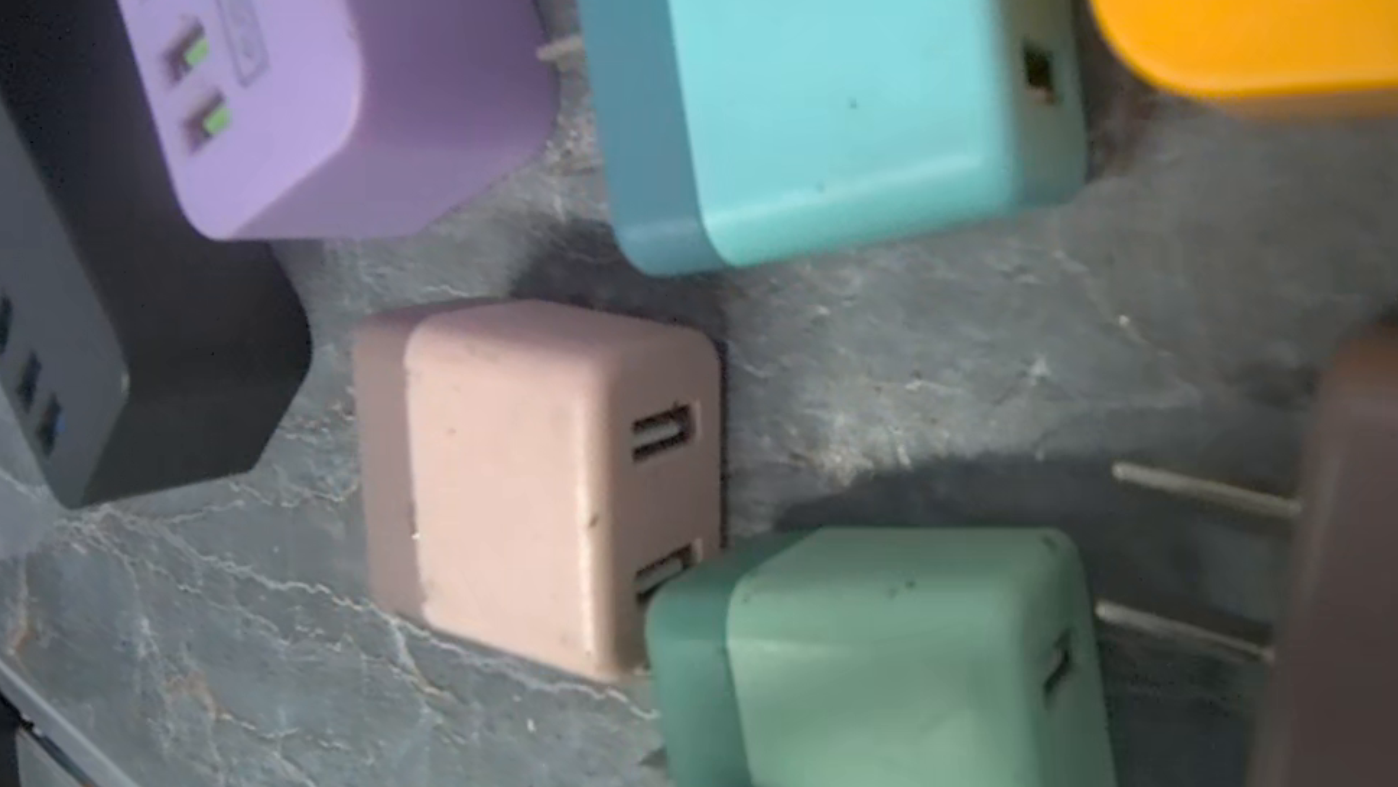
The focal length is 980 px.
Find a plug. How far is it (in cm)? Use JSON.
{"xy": [533, 416], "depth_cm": 11.7}
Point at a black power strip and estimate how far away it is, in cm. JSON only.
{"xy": [139, 327], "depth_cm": 16.3}
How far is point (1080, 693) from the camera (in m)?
0.10
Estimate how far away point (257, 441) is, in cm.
19.6
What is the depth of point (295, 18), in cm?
12.1
